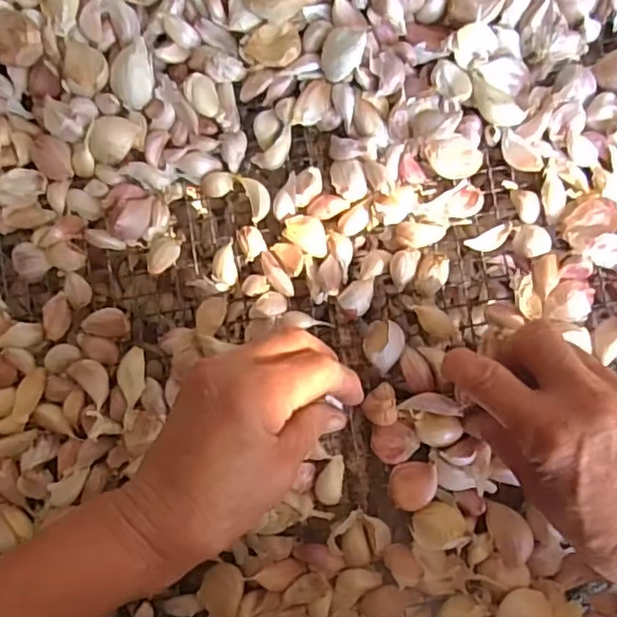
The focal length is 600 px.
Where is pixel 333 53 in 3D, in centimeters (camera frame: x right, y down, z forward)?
(1.4, -14.7, 35.7)

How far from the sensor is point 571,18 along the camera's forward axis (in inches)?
14.30

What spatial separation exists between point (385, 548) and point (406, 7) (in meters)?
0.310

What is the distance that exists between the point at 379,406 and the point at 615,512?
12.4 centimetres

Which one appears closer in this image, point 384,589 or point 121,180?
point 384,589

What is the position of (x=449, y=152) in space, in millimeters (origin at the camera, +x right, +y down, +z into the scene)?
(81, -90, 352)

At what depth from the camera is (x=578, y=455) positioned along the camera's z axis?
260mm

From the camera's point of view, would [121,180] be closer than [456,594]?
No

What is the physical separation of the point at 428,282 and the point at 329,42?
0.152m

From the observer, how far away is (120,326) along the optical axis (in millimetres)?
360

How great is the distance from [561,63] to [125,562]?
1.184 ft

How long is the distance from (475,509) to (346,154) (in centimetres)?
21.7

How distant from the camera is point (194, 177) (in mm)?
373

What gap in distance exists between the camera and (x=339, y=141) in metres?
0.359

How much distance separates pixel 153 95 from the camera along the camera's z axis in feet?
1.209

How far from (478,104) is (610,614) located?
30.2 cm

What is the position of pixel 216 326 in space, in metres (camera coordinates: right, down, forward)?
(-0.055, 0.011, 0.358)

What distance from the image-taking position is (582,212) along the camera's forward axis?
34.6cm

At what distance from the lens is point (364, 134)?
36.2 cm

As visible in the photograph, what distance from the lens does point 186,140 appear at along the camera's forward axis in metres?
0.377
